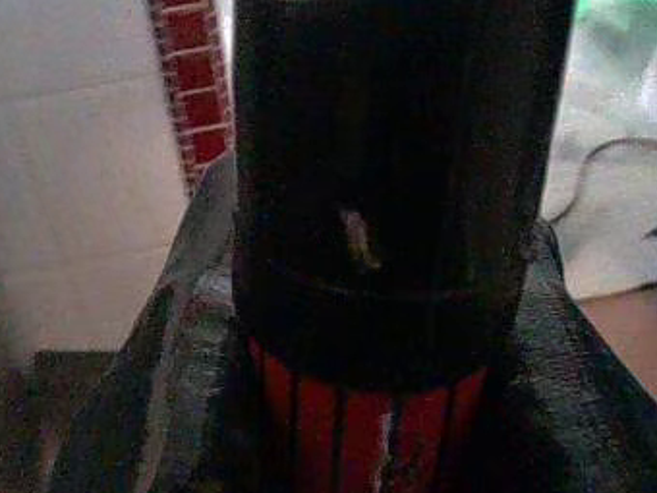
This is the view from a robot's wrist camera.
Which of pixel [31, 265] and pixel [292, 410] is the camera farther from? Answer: Pixel [31, 265] is more distant.
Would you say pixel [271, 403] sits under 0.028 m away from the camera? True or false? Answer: false
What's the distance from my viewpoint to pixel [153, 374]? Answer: 0.061 m or so.
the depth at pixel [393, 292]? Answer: Pixel [393, 292] sits about 0.057 m away.
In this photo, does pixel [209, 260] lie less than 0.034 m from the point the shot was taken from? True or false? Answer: false
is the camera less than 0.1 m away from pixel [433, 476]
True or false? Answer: true
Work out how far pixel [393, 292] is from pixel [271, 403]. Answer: They're about 0.016 m apart.
